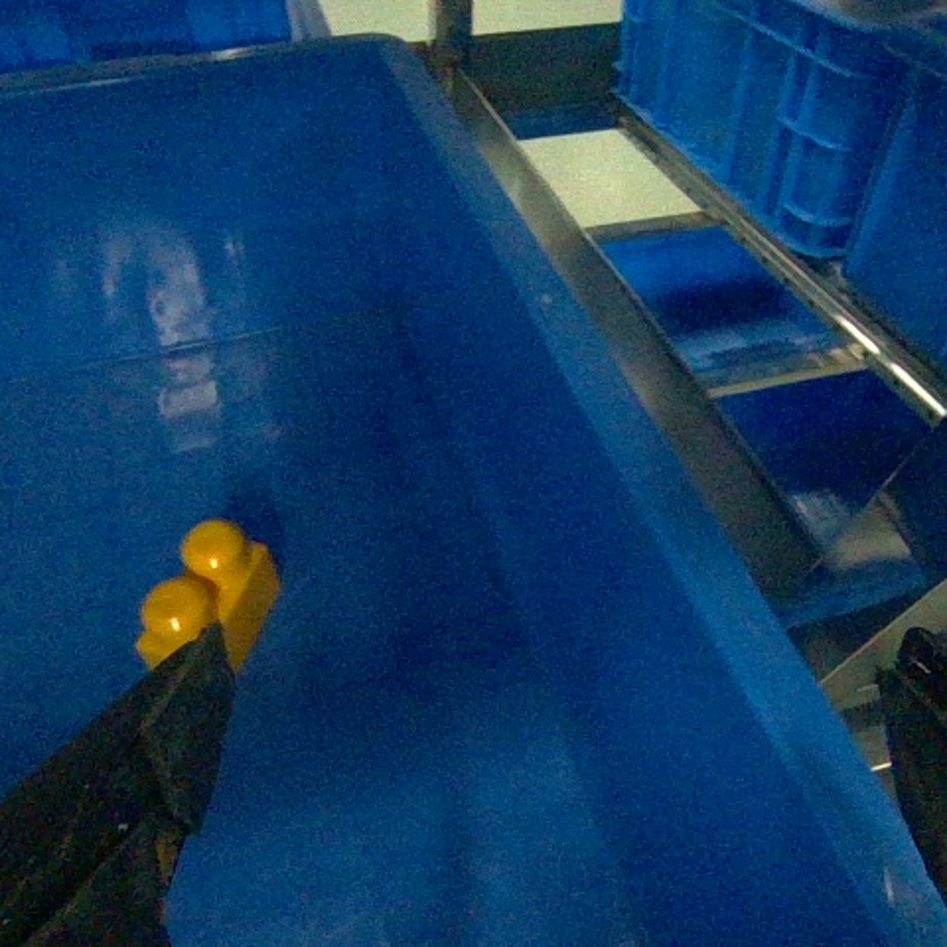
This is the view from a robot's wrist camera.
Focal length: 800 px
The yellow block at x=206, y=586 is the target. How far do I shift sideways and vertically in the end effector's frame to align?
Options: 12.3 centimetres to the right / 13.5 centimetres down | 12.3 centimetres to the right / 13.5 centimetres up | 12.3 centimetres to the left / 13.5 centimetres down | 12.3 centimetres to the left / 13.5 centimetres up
12.3 centimetres to the left / 13.5 centimetres down
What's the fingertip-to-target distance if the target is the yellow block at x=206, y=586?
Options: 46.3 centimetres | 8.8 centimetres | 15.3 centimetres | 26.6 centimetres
26.6 centimetres
